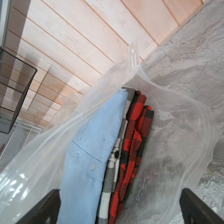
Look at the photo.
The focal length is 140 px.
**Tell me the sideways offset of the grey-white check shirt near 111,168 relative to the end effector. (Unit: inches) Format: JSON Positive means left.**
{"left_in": 0.8}

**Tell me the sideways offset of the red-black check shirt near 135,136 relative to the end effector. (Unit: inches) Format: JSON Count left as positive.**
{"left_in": -0.9}

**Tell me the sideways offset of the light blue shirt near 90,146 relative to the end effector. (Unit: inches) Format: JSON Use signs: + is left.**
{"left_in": 2.4}

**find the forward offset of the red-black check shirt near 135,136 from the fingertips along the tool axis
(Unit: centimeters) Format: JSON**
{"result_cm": 15.7}

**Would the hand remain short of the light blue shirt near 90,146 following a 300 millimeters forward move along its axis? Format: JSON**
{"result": false}

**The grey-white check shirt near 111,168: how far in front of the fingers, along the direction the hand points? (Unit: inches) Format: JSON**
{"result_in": 4.7}

